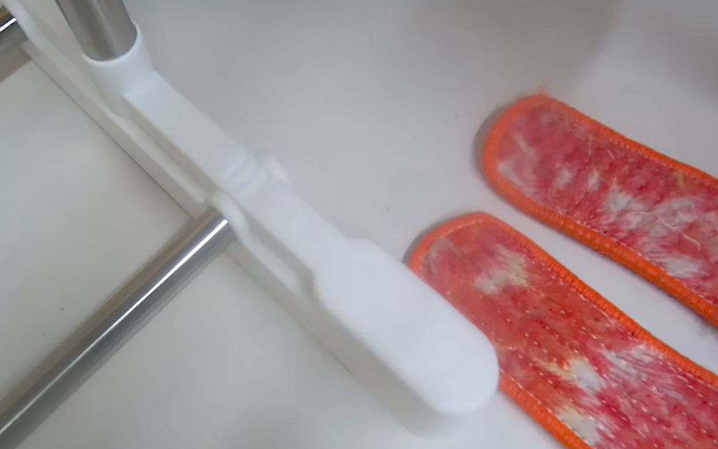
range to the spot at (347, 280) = 17.3 centimetres
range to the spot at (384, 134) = 25.8 centimetres
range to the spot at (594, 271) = 22.6 centimetres
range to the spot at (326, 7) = 29.9 centimetres
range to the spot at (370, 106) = 26.6 centimetres
